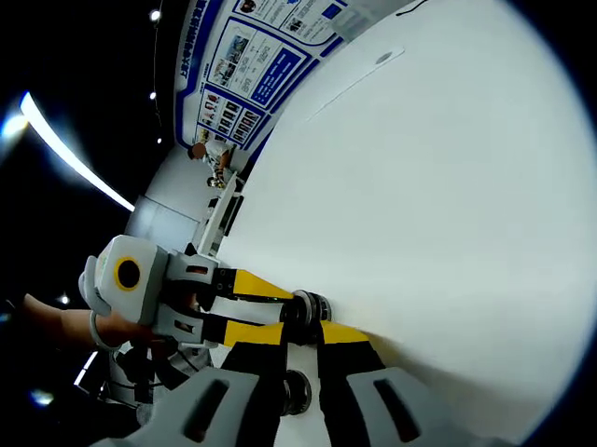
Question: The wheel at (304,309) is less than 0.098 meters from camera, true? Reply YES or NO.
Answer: NO

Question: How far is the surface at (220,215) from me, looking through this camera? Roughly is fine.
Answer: About 2.05 meters

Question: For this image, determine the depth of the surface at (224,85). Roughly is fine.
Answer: About 2.00 meters

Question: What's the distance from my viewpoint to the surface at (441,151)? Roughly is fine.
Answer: About 0.10 meters

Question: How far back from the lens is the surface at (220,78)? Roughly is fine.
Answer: About 1.88 meters

